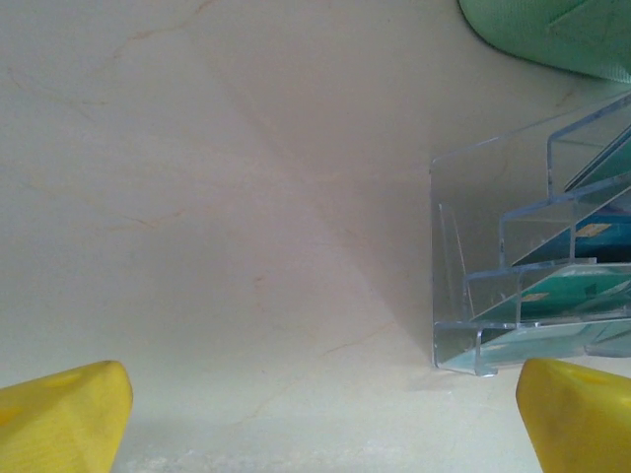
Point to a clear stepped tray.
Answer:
(493,296)

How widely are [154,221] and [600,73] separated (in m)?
0.246

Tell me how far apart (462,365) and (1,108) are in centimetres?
21.9

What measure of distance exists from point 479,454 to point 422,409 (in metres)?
0.044

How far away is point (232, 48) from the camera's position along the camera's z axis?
0.163m

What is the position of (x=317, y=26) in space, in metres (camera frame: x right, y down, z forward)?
(0.001, -0.095, 0.175)

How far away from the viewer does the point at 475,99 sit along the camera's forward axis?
0.201 m

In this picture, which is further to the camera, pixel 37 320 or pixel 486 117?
pixel 486 117

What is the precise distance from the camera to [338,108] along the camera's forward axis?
0.178 m

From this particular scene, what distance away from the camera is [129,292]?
0.150 m

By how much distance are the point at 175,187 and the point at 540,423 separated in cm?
14.2

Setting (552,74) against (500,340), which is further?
(552,74)

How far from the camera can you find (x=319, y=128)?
0.175 metres

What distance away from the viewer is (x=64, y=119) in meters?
0.144

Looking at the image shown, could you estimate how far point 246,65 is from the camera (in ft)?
0.542

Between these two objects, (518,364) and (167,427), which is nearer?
(167,427)

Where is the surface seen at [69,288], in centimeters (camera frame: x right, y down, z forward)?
(-9.2, 2.0, 14.4)

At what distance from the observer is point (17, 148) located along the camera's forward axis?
0.457ft
